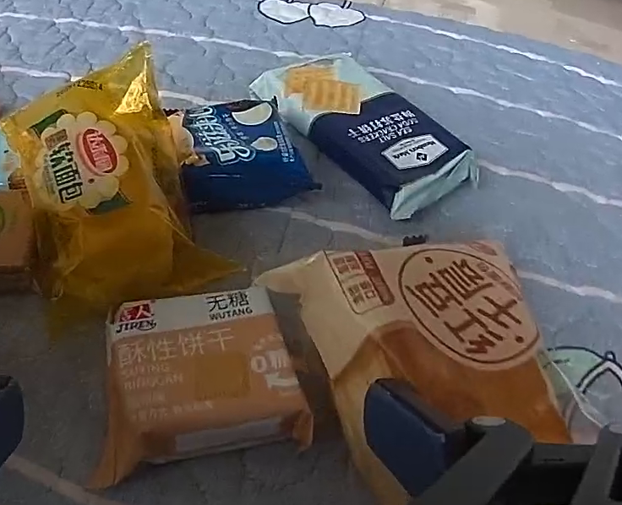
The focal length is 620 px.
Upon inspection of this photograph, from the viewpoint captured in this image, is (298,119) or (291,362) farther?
(298,119)

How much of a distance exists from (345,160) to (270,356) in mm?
114

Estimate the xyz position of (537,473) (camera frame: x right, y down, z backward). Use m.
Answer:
(0.035, 0.032, -0.084)

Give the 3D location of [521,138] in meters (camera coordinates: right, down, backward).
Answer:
(0.110, -0.057, -0.307)

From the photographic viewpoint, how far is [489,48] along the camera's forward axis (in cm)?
37.5

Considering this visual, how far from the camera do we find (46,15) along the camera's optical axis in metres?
0.38

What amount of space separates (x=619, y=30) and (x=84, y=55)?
81.26 inches

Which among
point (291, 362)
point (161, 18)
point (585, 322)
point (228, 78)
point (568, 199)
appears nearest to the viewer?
point (291, 362)

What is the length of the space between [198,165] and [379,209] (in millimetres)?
77

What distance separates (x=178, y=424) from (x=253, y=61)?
0.787ft

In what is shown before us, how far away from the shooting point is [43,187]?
0.632 feet

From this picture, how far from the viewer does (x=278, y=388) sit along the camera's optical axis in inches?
6.73

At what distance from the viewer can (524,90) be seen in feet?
1.13

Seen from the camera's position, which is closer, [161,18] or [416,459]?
[416,459]

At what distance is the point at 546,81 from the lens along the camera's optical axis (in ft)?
1.16

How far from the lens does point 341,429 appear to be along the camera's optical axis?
18.2 cm

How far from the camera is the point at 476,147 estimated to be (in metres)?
0.30

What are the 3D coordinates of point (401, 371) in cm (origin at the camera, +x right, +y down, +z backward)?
(2.4, 3.0, -15.7)

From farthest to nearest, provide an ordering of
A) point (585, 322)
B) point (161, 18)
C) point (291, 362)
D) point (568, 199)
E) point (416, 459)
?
point (161, 18) > point (568, 199) > point (585, 322) > point (291, 362) > point (416, 459)

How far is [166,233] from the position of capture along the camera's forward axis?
194 millimetres

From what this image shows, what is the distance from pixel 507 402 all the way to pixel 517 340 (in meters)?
0.02

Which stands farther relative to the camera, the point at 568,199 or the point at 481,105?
the point at 481,105

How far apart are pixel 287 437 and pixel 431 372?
46 millimetres
